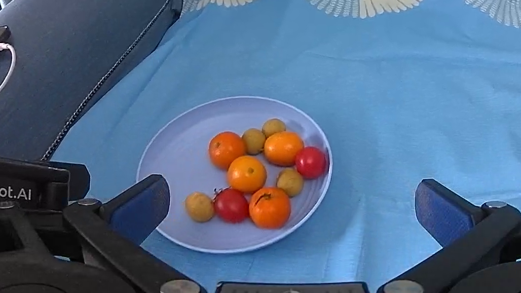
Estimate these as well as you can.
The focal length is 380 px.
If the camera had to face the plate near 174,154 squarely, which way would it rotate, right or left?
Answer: Left
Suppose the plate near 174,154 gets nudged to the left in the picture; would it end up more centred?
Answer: No
